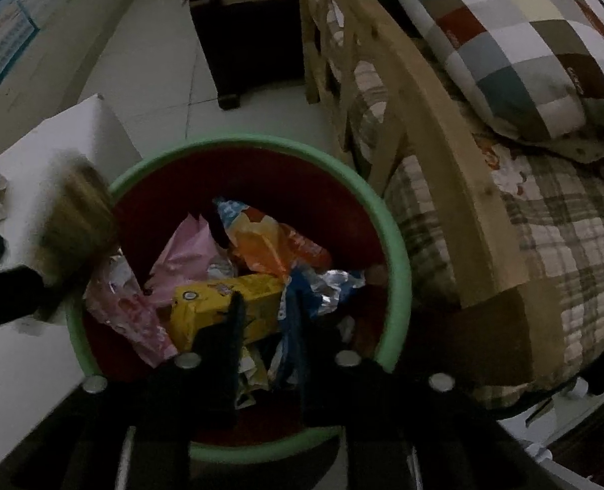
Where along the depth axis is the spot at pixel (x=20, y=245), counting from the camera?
Maybe 23.7 centimeters.
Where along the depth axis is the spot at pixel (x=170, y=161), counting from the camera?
Maybe 23.3 centimeters.
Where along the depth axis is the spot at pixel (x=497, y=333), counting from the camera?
Maybe 13.0 centimeters.
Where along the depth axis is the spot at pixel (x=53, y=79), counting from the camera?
Maybe 81.6 centimeters.
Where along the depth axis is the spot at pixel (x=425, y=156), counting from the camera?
Maybe 19.3 centimeters.
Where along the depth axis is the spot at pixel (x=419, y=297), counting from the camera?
Maybe 25.1 centimeters.
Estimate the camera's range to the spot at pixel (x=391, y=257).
17.9 centimeters, roughly.
